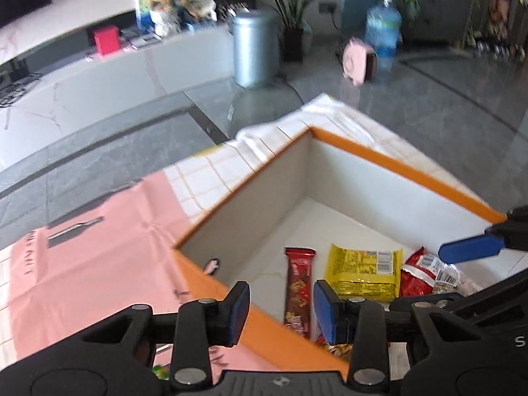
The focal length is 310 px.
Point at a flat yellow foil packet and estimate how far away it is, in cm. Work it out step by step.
Location: (363, 271)
Endpoints: (325, 270), (400, 276)
Size in the image = √((400 − 325)² + (276 − 270)²) = 75 px
Physical size ≈ 7.9 cm
Distance from the camera = focal length × physical size / size in the image = 310 × 7.9 / 75 = 32.7 cm
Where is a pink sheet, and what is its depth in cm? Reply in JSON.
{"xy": [88, 253], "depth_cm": 32.6}
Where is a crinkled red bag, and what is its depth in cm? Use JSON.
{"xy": [416, 275], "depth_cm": 29.3}
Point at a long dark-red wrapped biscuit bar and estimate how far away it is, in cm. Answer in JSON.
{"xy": [299, 290], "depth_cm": 30.4}
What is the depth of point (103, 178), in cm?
102.9
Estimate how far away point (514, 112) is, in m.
1.658
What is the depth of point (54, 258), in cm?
31.6
